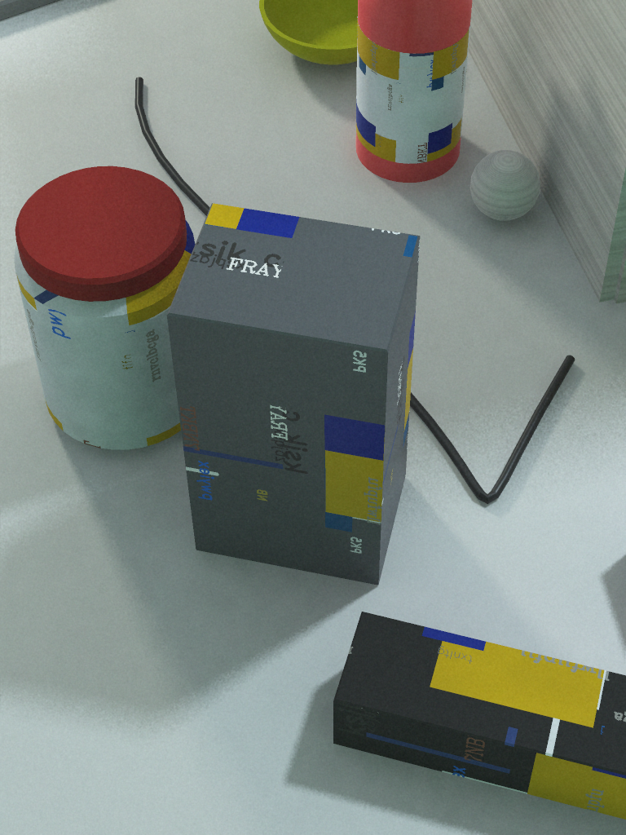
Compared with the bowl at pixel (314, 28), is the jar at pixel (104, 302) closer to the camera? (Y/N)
Y

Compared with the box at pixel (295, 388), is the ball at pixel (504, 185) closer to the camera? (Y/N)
N

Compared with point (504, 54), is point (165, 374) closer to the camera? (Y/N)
Y

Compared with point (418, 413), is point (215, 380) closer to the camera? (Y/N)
Y

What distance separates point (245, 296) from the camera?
It's about 620 mm away.

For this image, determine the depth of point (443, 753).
It's 657 mm away.

